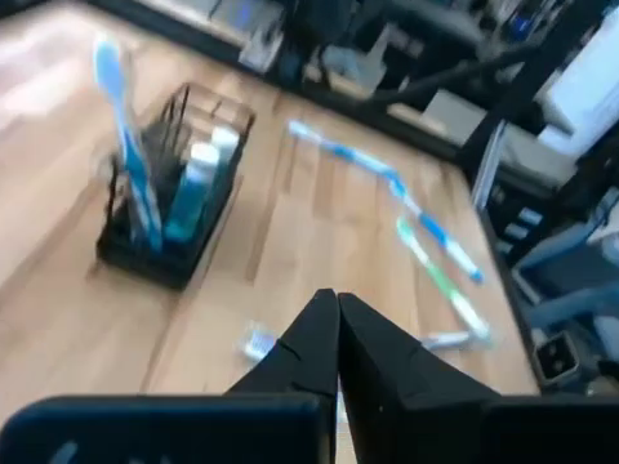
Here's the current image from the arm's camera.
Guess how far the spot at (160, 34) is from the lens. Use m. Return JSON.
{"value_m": 0.66}
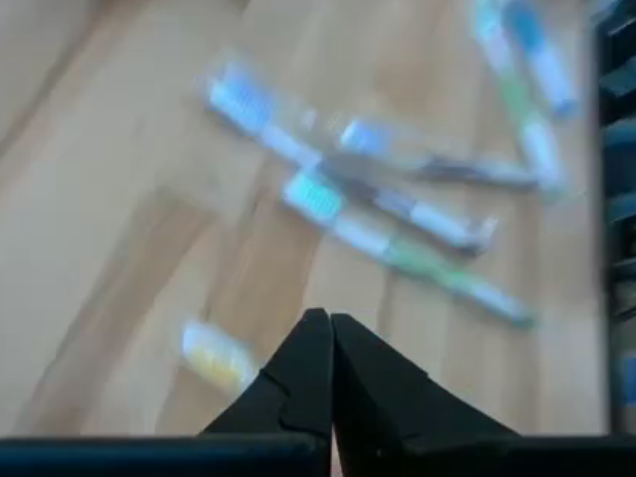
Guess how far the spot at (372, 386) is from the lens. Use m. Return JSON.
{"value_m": 0.07}
